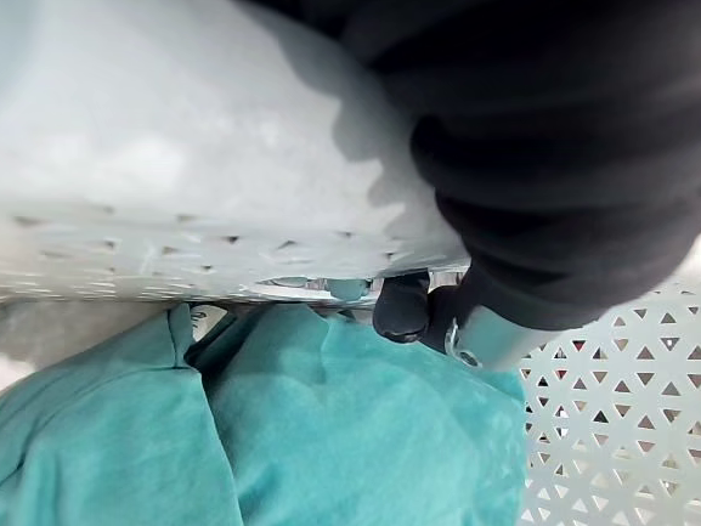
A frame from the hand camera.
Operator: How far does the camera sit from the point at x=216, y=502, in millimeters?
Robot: 114 millimeters or so.
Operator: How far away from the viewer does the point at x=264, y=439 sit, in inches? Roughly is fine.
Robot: I'd estimate 5 inches.
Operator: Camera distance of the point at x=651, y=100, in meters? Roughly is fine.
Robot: Roughly 0.04 meters from the viewpoint.
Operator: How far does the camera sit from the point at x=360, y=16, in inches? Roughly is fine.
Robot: Roughly 2 inches.
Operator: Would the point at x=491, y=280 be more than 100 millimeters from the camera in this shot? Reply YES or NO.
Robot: NO
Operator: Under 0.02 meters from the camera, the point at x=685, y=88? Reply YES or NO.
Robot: NO
